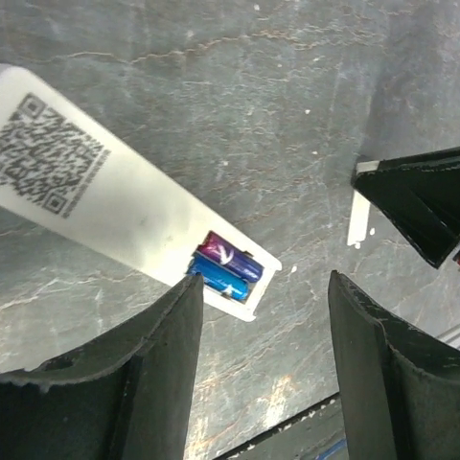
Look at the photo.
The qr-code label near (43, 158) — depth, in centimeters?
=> The qr-code label near (43, 158) sits about 11.6 cm away.
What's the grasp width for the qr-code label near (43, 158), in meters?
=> About 0.028 m.
